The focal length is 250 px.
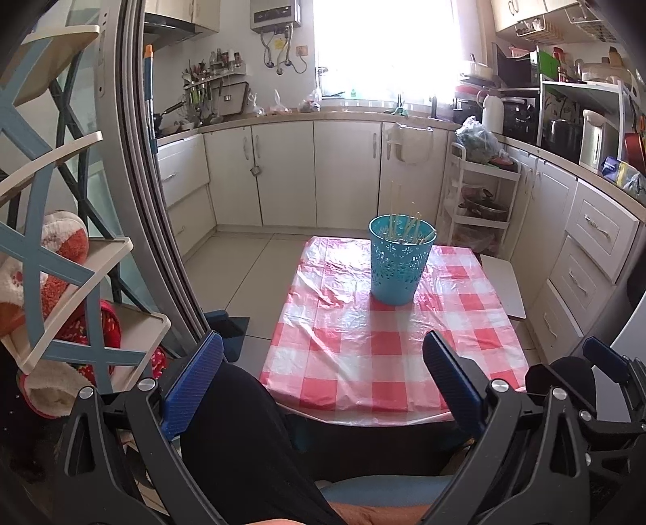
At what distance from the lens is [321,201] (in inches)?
59.40

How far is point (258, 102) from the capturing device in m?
1.616

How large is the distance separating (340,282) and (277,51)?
6.434 ft

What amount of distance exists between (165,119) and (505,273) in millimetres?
2689

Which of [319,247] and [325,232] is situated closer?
[319,247]

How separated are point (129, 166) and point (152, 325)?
0.299 metres

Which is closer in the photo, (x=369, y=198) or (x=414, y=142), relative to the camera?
(x=414, y=142)

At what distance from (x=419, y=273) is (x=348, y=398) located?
0.944 feet

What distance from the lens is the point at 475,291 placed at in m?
0.563

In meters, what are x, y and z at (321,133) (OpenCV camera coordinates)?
(-0.001, -0.722, 1.268)

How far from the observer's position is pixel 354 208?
150.1cm

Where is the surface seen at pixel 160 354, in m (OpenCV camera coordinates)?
(-0.352, 0.203, 0.433)

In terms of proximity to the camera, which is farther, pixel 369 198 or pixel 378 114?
pixel 369 198

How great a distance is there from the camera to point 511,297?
2.461 feet

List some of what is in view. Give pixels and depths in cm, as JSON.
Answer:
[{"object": "round blue plastic basket", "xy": [401, 262], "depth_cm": 46.5}, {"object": "small bench", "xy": [404, 355], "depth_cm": 43.0}]

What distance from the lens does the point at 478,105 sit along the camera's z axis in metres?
1.164

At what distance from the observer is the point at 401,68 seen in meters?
1.442

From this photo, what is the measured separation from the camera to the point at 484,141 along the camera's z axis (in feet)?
3.020
